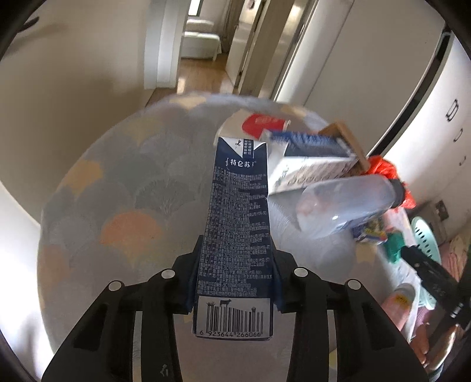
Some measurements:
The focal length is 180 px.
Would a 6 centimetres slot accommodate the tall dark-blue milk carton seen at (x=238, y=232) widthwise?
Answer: yes
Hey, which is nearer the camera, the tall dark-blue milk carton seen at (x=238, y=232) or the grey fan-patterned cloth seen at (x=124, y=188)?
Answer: the tall dark-blue milk carton
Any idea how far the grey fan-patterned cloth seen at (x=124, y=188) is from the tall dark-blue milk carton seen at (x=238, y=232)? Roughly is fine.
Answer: ~12 centimetres
